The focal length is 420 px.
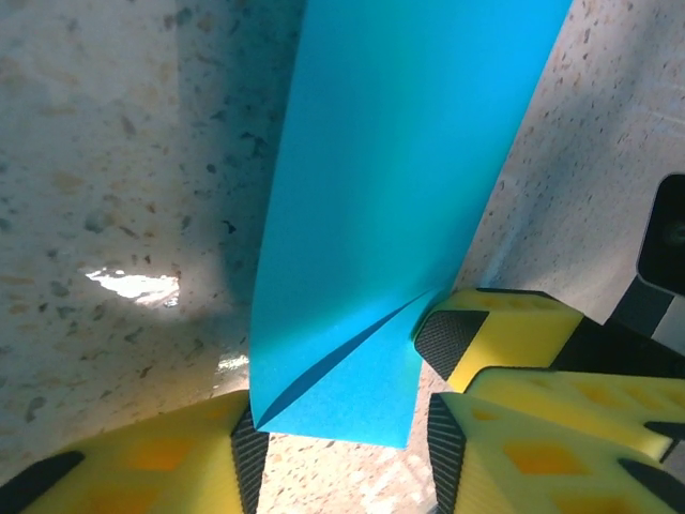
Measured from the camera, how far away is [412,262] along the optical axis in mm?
118

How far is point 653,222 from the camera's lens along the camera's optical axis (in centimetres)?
15.3

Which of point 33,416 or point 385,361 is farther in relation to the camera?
point 385,361

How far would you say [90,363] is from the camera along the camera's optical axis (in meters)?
0.070

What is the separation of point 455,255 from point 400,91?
0.226 feet

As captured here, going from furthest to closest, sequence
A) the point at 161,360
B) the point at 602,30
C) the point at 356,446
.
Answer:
1. the point at 356,446
2. the point at 602,30
3. the point at 161,360

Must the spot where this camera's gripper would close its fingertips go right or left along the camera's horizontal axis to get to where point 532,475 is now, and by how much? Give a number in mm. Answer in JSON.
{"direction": "right", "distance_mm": 26}

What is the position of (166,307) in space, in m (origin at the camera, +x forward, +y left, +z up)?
(0.075, 0.032, -0.009)

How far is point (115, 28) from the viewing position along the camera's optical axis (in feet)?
0.164

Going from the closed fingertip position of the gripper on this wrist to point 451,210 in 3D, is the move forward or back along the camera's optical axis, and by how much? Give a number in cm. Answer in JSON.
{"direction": "forward", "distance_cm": 2.6}

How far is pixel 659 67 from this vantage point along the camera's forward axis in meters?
0.194

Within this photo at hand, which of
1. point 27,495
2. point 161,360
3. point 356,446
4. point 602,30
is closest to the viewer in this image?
point 27,495

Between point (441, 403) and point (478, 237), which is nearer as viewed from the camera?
point (441, 403)

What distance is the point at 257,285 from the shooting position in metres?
0.082

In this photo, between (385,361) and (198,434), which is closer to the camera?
(198,434)

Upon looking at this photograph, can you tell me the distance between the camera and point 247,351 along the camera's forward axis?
0.315ft

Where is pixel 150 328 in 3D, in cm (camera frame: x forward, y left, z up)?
(7.5, 3.5, -1.3)

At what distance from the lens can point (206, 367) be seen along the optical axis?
0.294ft

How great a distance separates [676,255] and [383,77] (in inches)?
5.34

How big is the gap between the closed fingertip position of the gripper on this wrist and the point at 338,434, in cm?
4.9

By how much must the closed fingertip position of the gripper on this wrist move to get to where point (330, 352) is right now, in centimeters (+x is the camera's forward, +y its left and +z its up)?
(1.6, 0.4, 0.9)

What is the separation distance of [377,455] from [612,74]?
0.620 ft

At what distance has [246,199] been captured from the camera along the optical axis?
0.247 ft

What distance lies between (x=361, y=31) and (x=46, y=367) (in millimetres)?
75

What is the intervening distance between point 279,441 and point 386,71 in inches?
4.22

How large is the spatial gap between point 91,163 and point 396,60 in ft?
0.179

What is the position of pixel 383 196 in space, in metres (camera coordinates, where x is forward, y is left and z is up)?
(0.094, -0.009, 0.014)
